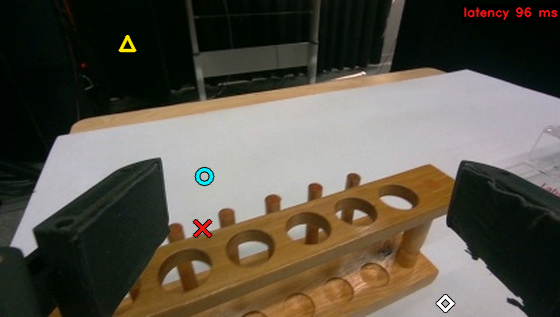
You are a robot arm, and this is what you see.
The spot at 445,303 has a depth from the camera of 200 mm.
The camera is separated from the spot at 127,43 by 1582 mm.
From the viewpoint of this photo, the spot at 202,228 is 256 mm away.
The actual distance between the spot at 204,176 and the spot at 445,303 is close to 248 mm.
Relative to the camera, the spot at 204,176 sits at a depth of 319 mm.
